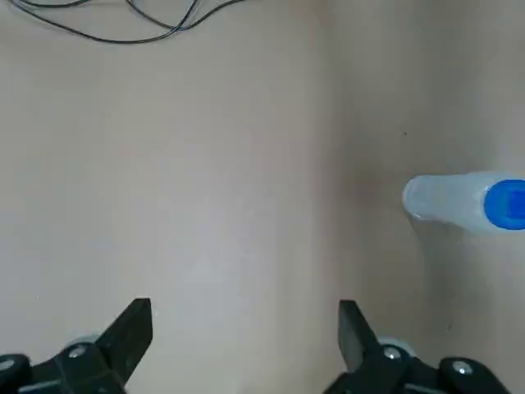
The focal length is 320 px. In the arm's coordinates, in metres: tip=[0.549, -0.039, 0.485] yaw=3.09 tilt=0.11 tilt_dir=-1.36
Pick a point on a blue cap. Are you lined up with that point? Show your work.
Blue cap: at (505, 196)
Going straight down, the gripper lands at: (270, 220)
Offset right in the image ≈ 0.292 m
Offset up in the image ≈ 0.051 m
Image right, in the arm's axes = (cos(yaw), sin(yaw)) = (cos(3.09), sin(3.09)) = (-0.999, 0.052)
Image up, in the arm's axes = (-sin(yaw), cos(yaw)) = (-0.052, -0.999)
Move = offset right × image right + offset up × image up = 0.292 × (-0.999, 0.052) + 0.051 × (-0.052, -0.999) = (-0.294, -0.036) m
New position = tip + move = (0.549, -0.039) + (-0.294, -0.036) = (0.255, -0.075) m
Distance to move = √((-0.294)² + (-0.036)²) = 0.296 m
Lined up (within 0.02 m)? 0.296 ≥ 0.02, so no
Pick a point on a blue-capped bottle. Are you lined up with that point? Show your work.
Blue-capped bottle: at (478, 201)
Going straight down, the gripper lands at: (270, 220)
Offset right in the image ≈ 0.275 m
Offset up in the image ≈ 0.045 m
Image right, in the arm's axes = (cos(yaw), sin(yaw)) = (cos(3.09), sin(3.09)) = (-0.999, 0.052)
Image up, in the arm's axes = (-sin(yaw), cos(yaw)) = (-0.052, -0.999)
Move = offset right × image right + offset up × image up = 0.275 × (-0.999, 0.052) + 0.045 × (-0.052, -0.999) = (-0.277, -0.031) m
New position = tip + move = (0.549, -0.039) + (-0.277, -0.031) = (0.272, -0.070) m
Distance to move = √((-0.277)² + (-0.031)²) = 0.279 m
Lined up (within 0.02 m)? 0.279 ≥ 0.02, so no
